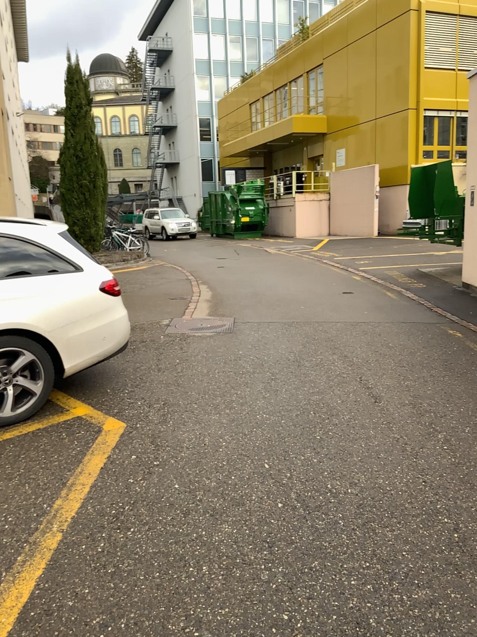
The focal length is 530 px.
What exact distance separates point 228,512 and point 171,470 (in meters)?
0.55

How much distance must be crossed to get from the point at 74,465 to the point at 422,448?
7.03 feet

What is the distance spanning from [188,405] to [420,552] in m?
2.09

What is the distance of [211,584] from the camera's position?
2195 millimetres

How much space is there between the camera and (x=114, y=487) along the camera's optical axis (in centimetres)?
292

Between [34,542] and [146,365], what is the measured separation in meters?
2.49

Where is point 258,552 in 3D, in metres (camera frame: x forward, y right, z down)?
(2.39, 0.09, 1.08)

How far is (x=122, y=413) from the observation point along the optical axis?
3.94 meters

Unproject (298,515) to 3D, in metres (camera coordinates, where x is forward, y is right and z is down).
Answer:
(2.66, 0.30, 1.02)

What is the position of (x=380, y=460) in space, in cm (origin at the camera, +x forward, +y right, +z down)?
(319, 86, 89)

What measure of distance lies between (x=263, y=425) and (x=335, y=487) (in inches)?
35.4

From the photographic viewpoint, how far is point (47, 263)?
4.18 metres

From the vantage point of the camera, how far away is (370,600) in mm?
2104

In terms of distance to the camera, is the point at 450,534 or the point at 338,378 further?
the point at 338,378

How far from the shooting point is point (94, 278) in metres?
4.16

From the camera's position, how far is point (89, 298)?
4.12 metres

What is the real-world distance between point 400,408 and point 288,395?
853mm

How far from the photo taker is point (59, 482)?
2.97m

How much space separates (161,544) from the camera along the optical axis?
2.44m
